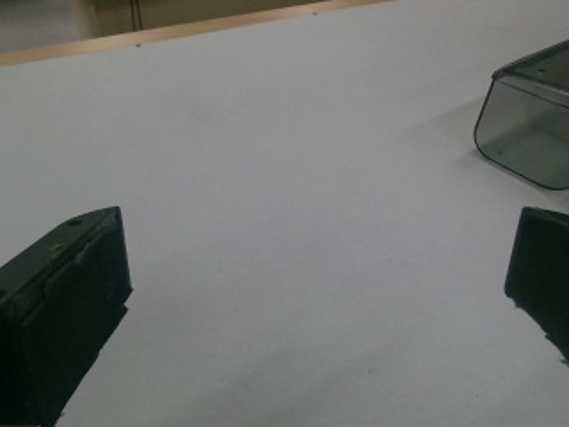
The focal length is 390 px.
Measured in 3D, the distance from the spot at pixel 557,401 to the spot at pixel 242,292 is 11.4 cm.
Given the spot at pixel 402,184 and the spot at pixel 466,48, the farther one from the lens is the spot at pixel 466,48.
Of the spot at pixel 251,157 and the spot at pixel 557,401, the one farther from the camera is the spot at pixel 251,157.
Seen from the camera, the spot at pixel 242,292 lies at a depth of 15.5 cm.
